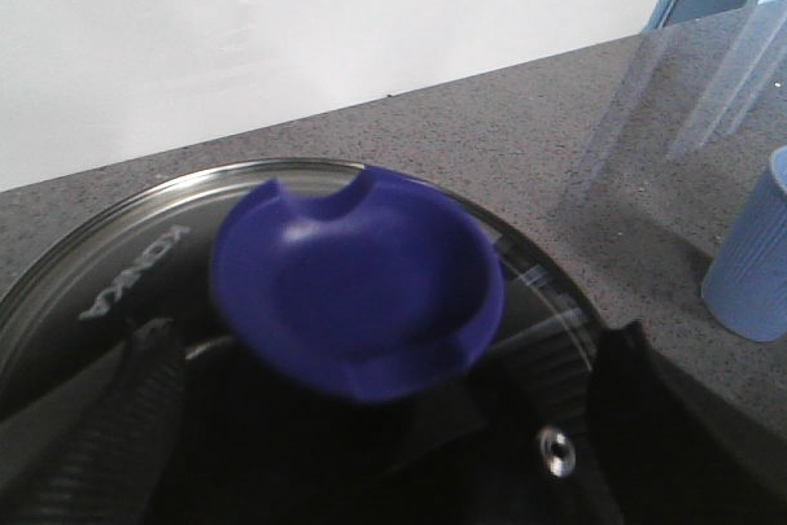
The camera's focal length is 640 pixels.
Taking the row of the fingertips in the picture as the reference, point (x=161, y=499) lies below it.
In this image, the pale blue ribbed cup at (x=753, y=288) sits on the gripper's right.
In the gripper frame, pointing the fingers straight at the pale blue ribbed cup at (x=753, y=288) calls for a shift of 21.5cm to the right and 11.6cm down.
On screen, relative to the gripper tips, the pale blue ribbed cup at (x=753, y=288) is higher.
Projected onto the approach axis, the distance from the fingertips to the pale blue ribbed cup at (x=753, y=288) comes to 23.3cm.
